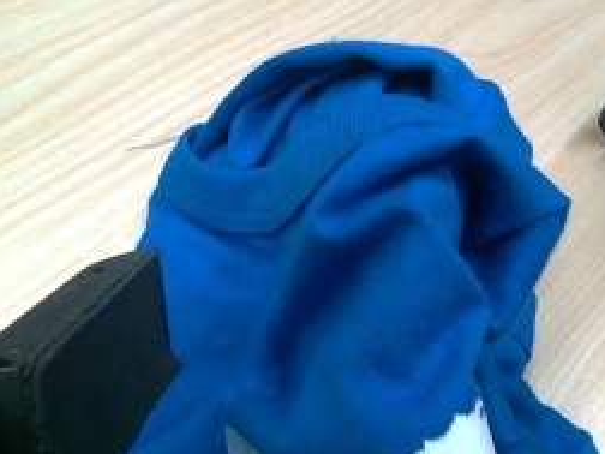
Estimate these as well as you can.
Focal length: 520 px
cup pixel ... Not found
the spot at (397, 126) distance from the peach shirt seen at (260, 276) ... No peach shirt in this image
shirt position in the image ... (361, 284)
